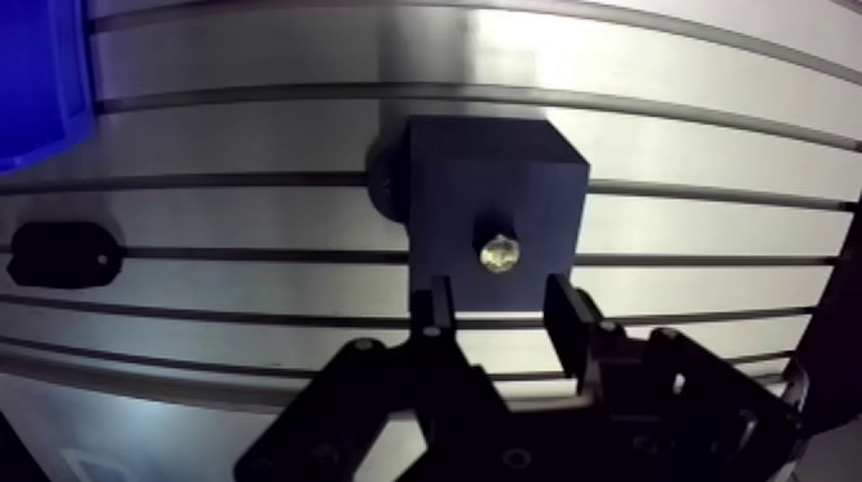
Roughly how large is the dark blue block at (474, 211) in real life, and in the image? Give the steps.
True size ≈ 9.7 cm
Endpoints: (469, 312), (480, 116)
Apparent size = √((480 − 469)² + (312 − 116)²) = 196 px
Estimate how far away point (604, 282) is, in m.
0.30
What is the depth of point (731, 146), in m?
0.26
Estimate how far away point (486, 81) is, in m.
0.24
